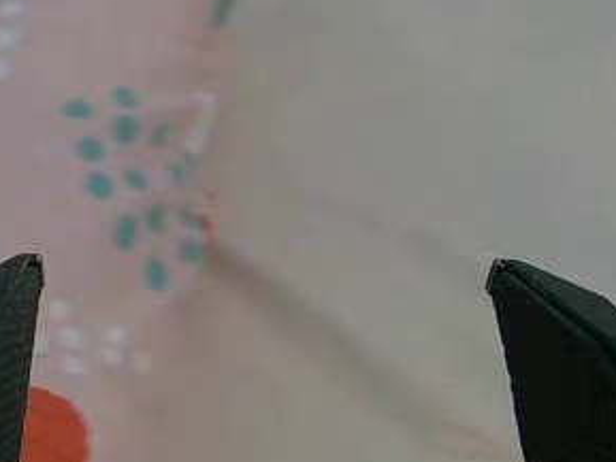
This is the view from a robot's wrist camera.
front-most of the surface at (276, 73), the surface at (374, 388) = The surface at (374, 388).
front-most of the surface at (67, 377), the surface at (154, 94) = The surface at (67, 377).
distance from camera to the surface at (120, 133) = 14.5 inches.
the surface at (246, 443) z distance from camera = 16.2 inches.
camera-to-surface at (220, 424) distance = 16.4 inches.
